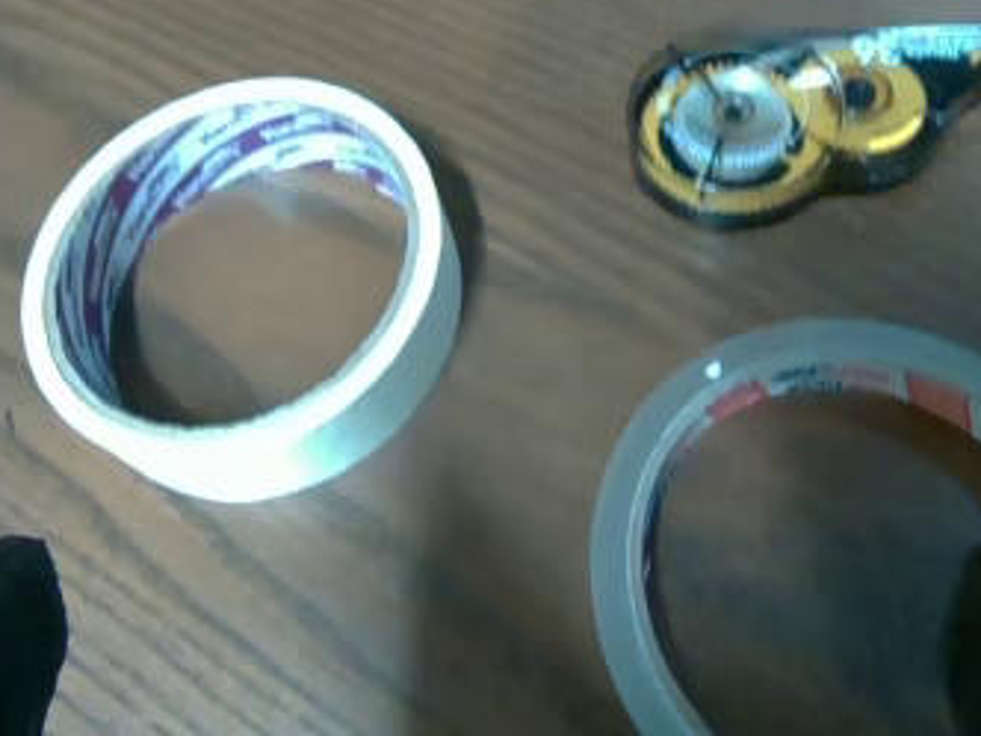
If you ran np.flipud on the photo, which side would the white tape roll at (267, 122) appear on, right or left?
Left.
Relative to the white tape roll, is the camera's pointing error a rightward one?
Yes.
